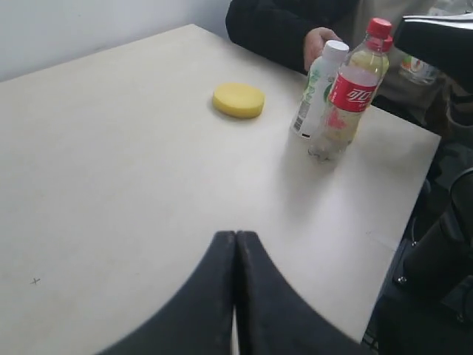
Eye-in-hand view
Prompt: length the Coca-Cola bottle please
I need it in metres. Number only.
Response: 0.247

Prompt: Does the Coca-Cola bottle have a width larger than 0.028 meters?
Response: yep

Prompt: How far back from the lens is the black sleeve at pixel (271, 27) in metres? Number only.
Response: 0.889

